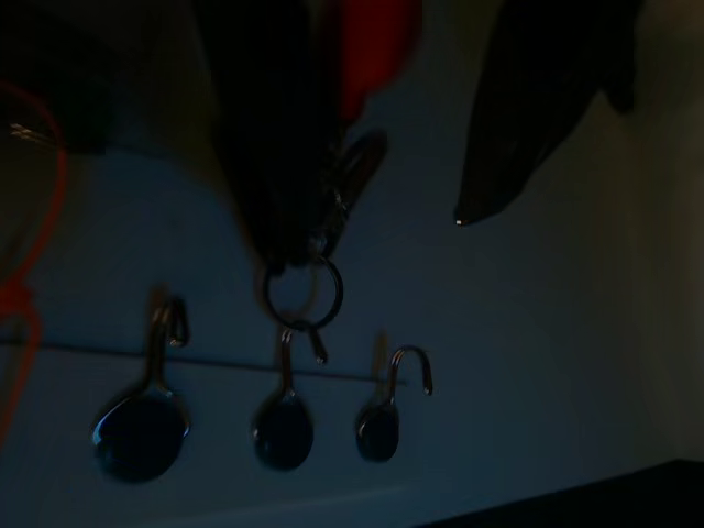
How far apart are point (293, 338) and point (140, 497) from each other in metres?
0.058

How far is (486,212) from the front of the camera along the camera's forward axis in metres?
0.102

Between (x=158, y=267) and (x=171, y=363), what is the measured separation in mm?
25

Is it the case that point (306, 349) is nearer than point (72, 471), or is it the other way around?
point (72, 471)

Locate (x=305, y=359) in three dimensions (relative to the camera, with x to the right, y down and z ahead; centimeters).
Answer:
(-1.5, 2.8, 14.0)

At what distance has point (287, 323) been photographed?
0.441ft

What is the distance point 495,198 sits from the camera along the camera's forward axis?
92mm

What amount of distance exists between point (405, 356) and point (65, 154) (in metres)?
0.129

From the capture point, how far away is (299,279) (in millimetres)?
138

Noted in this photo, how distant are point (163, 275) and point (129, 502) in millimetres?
56

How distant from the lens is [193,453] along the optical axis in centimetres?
11.5

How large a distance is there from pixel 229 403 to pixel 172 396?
0.065 feet

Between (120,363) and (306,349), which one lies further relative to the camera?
(306,349)

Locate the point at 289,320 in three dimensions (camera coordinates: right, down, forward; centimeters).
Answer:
(-2.0, 1.5, 13.8)

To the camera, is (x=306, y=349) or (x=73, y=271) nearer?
(x=73, y=271)

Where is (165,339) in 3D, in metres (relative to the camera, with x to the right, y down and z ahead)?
(-0.046, 0.017, 0.106)

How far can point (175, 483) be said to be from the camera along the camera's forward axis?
11.1 centimetres

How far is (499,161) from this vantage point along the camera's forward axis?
0.082 m

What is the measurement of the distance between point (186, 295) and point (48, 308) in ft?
0.097

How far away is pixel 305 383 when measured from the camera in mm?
139

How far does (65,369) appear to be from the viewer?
98 mm
